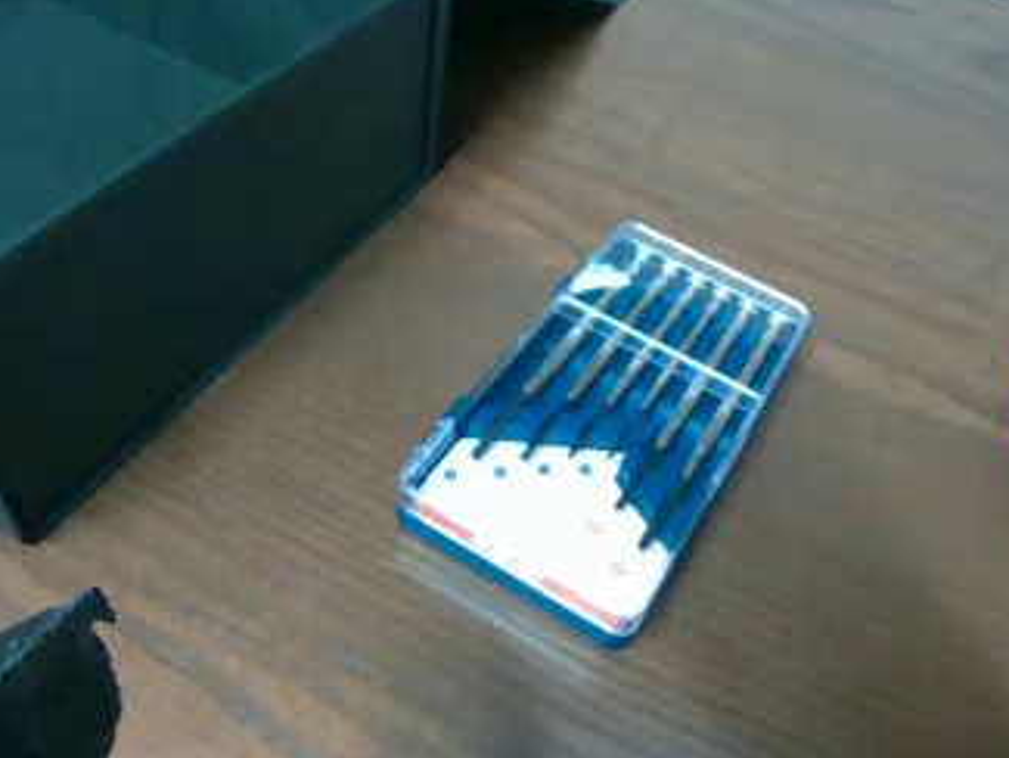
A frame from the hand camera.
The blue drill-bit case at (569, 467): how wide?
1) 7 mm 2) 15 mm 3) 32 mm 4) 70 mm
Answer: 4
